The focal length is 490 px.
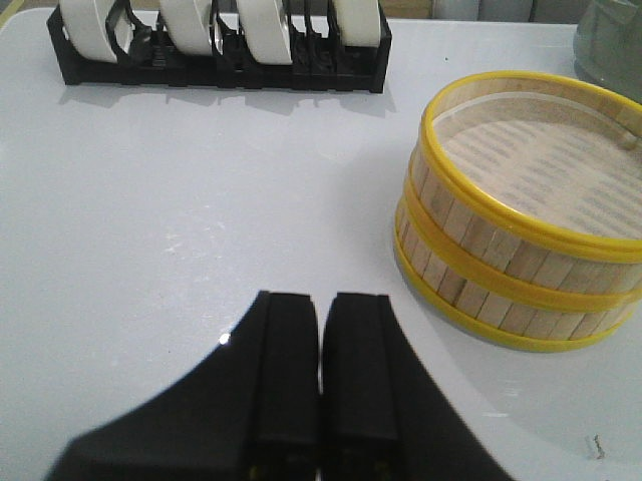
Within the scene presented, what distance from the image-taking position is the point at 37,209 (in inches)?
18.24

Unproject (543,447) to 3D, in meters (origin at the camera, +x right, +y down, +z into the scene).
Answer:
(0.154, 0.160, 0.345)

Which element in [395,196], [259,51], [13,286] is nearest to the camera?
[13,286]

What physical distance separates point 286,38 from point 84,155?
27.6cm

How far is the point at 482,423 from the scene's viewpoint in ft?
1.159

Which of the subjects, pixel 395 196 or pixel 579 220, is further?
pixel 395 196

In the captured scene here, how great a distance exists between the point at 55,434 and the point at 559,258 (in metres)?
0.349

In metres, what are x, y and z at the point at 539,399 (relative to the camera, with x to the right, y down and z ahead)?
(0.162, 0.135, 0.370)

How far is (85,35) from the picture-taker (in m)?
0.581

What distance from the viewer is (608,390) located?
37.8cm

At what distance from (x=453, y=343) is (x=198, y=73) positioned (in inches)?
17.70

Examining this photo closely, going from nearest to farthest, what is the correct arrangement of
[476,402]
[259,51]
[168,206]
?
1. [476,402]
2. [168,206]
3. [259,51]

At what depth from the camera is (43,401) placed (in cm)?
34.0

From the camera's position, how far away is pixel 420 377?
0.086m

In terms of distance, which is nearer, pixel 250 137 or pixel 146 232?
pixel 146 232

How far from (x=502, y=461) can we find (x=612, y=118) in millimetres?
307

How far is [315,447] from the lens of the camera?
0.072 meters

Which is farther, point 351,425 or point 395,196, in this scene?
point 395,196

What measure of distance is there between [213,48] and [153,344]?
0.393 meters

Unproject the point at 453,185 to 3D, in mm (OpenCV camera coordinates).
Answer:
(92, -23, 344)

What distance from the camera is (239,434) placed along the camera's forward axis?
0.223ft

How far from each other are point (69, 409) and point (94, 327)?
0.064 m

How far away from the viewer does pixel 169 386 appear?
0.338 meters
